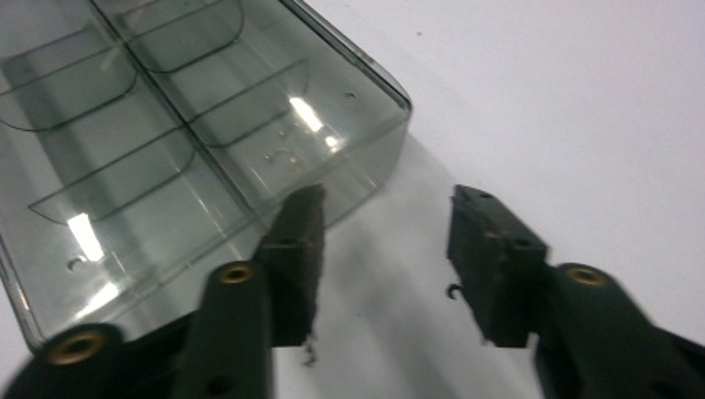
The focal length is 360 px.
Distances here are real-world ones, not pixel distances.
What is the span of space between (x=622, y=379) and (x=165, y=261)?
14.3cm

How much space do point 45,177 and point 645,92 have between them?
0.298 meters

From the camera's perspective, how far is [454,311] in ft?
0.447

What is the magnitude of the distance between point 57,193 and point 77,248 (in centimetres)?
2.9

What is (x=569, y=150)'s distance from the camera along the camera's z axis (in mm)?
173

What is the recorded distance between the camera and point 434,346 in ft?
0.427

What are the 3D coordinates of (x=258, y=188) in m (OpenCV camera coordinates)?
(-0.040, -0.005, 0.156)

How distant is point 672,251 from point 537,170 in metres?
0.062

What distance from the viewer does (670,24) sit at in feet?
0.719

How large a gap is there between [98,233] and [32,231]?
0.088ft

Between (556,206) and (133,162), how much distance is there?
188 mm

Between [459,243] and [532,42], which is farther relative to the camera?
[532,42]

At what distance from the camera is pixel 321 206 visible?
0.313 ft

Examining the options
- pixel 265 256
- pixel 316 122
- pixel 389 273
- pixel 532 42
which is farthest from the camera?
pixel 532 42

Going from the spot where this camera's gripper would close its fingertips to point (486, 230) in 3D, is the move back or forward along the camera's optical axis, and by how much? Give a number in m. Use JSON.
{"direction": "back", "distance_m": 0.032}

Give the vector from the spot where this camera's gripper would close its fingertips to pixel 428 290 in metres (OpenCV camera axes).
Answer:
(0.021, 0.026, 0.027)

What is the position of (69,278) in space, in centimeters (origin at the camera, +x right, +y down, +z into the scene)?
(-10.8, 3.0, 13.7)

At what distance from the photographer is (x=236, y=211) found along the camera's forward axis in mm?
151

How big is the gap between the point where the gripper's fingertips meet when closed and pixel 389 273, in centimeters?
3.7

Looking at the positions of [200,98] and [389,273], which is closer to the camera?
[389,273]

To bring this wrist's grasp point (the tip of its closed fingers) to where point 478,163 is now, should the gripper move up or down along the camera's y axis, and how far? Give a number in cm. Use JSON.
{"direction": "up", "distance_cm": 2.5}

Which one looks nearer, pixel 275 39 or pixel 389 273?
pixel 389 273

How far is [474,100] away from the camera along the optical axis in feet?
0.606

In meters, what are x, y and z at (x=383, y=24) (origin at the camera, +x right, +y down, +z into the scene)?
(0.019, -0.103, 0.210)

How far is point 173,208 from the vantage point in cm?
15.1

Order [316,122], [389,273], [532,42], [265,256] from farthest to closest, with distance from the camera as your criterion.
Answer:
[532,42]
[316,122]
[389,273]
[265,256]

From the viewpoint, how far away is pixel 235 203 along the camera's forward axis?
153 mm
